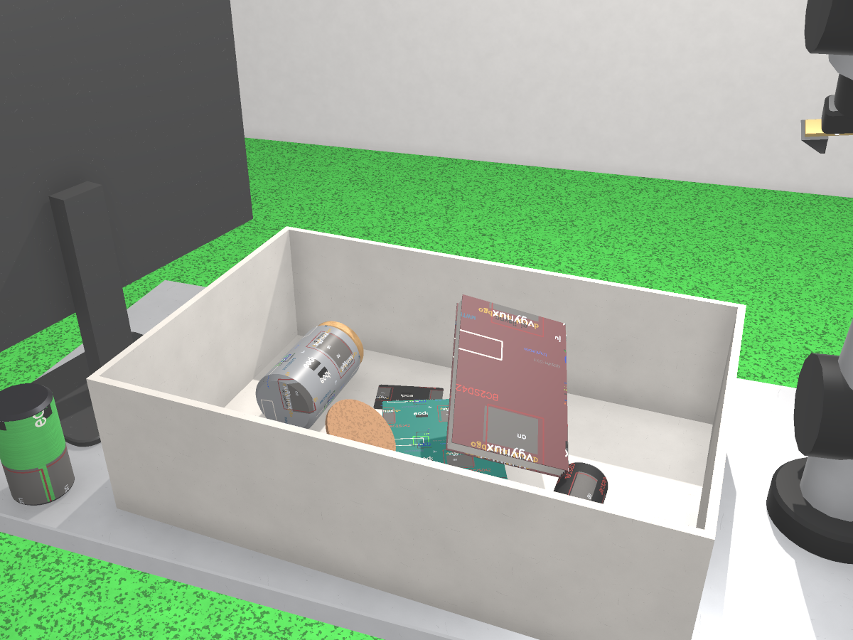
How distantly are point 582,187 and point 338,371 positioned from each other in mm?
3216

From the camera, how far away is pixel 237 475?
0.828 meters

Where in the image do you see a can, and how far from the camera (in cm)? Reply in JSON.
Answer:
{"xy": [33, 445], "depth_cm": 89.2}

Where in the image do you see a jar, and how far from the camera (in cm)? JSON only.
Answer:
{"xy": [310, 375], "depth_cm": 101.6}

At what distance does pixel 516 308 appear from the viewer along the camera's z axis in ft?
3.555

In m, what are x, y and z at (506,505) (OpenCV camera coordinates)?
(0.067, 0.156, 0.718)

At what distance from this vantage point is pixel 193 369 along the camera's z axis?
1.004 metres

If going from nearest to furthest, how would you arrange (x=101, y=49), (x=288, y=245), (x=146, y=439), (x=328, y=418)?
1. (x=146, y=439)
2. (x=328, y=418)
3. (x=101, y=49)
4. (x=288, y=245)

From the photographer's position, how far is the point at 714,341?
1.005 meters

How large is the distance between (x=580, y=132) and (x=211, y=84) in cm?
326.5

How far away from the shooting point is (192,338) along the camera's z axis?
0.990 m

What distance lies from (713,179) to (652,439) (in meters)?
3.378

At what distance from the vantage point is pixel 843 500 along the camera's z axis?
85.7 cm

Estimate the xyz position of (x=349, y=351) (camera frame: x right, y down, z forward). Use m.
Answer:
(-0.098, 0.040, 1.085)

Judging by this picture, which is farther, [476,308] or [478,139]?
[478,139]

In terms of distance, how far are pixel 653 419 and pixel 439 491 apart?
0.428 metres

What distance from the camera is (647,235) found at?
3605mm

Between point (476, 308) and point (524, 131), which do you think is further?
point (524, 131)

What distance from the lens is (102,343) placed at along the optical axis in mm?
1058
